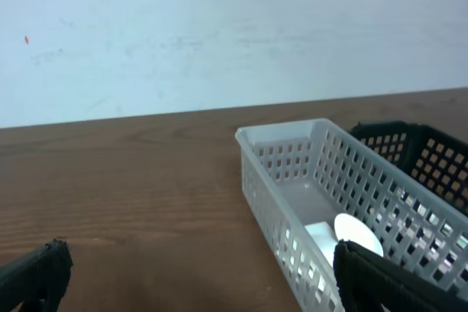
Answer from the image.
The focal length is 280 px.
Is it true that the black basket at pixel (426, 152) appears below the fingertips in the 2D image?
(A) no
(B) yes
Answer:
(A)
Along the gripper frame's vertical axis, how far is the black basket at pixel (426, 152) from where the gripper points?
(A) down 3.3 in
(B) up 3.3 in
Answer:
(A)
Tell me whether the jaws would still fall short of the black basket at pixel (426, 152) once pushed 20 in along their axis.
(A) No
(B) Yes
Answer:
(A)
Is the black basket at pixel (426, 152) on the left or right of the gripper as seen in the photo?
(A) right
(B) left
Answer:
(A)
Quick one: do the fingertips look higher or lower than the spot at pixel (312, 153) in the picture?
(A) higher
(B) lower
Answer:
(B)
